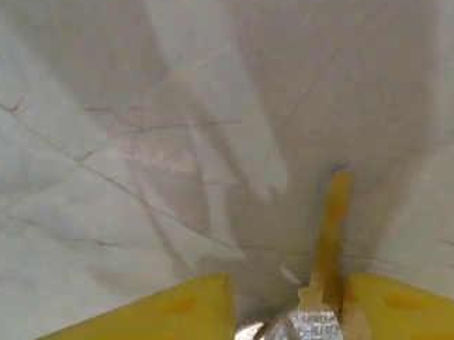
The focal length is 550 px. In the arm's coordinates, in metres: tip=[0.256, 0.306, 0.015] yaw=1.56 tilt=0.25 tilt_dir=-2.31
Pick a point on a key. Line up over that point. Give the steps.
Key: at (332, 212)
Going straight down, the gripper lands at: (291, 292)
Gap right in the image ≈ 0.006 m
Gap up in the image ≈ 0.015 m
Image right, in the arm's axes = (cos(yaw), sin(yaw)) = (cos(1.56), sin(1.56)) = (0.011, 1.000)
Image up, in the arm's axes = (-sin(yaw), cos(yaw)) = (-1.000, 0.011)
Move = gap right × image right + gap up × image up = 0.006 × (0.011, 1.000) + 0.015 × (-1.000, 0.011) = (-0.015, 0.006) m
New position = tip + move = (0.256, 0.306) + (-0.015, 0.006) = (0.241, 0.312) m
Distance to move = √((-0.015)² + 0.006²) = 0.016 m
Lined up before moving (within 0.02 m)? 0.016 < 0.02, so yes
